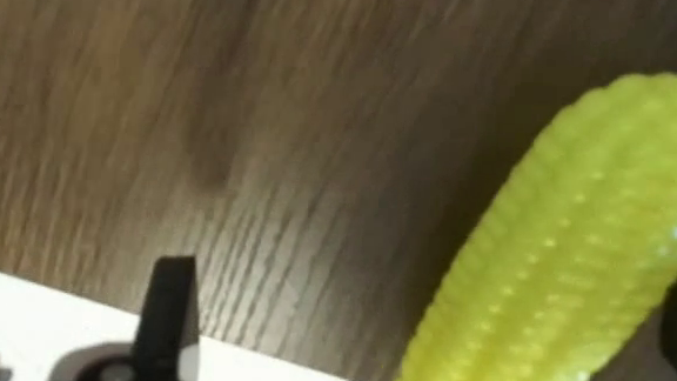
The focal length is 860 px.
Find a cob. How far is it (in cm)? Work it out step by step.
Location: (568, 273)
Opposite edges: (483, 213), (635, 331)
Size in the image = sqrt((635 - 483)^2 + (331 - 213)^2) = 192 px
Actual size: about 3.4 cm
Distance from the camera = focal length * actual size / size in the image = 860 * 3.4 / 192 = 15.2 cm
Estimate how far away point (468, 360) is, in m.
0.159
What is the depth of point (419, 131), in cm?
16.3
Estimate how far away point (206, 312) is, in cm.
19.1
